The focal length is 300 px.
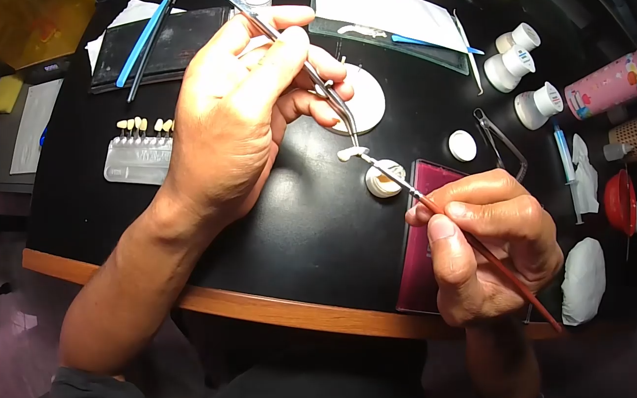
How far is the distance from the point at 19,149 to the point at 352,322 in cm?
70.2

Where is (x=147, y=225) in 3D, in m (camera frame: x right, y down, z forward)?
(-0.100, 0.013, 0.156)

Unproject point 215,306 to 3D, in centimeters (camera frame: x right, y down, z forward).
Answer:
(-9.2, 9.6, 24.7)

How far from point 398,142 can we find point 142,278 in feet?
0.849

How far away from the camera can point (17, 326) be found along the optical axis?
2.624 feet

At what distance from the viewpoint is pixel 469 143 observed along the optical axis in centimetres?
29.9

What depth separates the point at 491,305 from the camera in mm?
146

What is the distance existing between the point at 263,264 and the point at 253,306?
3.9cm

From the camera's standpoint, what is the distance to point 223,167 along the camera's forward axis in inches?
5.54

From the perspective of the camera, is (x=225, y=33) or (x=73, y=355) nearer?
(x=225, y=33)

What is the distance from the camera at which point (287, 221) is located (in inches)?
10.68

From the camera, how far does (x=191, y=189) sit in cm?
14.6

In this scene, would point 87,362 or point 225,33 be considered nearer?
point 225,33

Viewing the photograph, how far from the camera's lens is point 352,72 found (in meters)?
0.291

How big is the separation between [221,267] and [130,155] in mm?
143

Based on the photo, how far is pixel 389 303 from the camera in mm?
271

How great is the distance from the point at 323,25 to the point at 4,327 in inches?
70.94

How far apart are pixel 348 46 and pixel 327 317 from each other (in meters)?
0.284

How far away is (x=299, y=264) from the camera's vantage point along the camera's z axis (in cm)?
26.6

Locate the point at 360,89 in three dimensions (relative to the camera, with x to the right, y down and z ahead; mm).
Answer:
(45, -111, 290)
